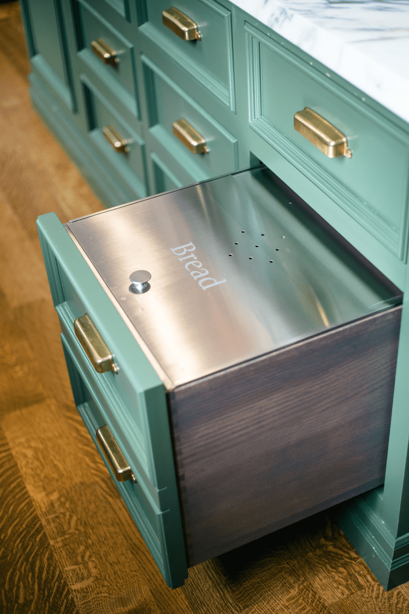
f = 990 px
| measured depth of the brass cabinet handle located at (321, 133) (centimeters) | 150.2 |
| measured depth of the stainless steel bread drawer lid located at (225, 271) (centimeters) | 154.2 |
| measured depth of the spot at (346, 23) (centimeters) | 143.4 |
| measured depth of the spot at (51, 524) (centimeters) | 197.7 |
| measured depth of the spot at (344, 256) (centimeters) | 156.9 |
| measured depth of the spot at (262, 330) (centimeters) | 143.0 |
